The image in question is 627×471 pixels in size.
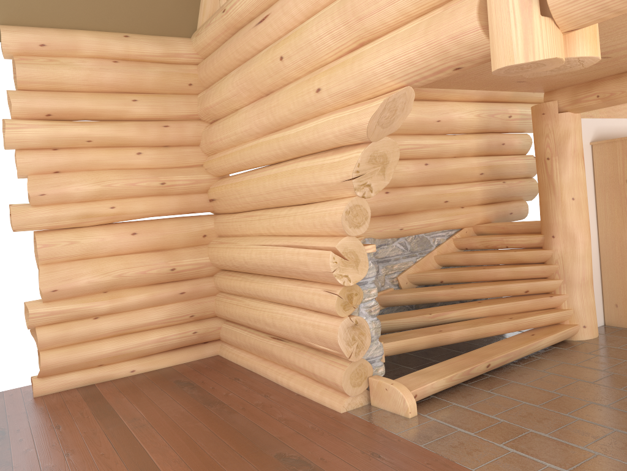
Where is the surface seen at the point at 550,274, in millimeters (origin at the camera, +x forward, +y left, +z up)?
(6732, -2934, -482)

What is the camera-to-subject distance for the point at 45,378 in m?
6.57

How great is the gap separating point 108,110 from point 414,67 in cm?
445

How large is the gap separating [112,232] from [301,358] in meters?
3.06

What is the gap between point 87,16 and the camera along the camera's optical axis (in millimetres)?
6678

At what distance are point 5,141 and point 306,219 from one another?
367cm

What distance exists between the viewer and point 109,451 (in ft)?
15.4

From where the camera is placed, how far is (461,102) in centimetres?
761

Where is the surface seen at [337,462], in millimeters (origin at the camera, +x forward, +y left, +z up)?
(4086, -182, -1702)

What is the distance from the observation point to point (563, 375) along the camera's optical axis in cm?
545

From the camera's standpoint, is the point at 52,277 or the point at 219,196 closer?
the point at 52,277

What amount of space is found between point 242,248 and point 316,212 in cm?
154

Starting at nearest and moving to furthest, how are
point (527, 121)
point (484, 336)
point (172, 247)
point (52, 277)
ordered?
point (484, 336) < point (52, 277) < point (172, 247) < point (527, 121)

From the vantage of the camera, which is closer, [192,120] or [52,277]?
[52,277]

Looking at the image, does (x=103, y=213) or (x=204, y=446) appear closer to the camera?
(x=204, y=446)

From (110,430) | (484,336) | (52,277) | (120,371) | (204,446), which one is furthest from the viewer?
(120,371)

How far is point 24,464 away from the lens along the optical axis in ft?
15.1

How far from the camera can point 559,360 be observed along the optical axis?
19.5ft

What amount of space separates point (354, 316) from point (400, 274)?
85.3 inches

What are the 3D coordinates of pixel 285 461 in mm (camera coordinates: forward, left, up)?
(4183, 219, -1738)

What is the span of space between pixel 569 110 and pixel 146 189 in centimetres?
534

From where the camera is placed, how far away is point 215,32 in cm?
675

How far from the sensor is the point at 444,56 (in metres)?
3.60
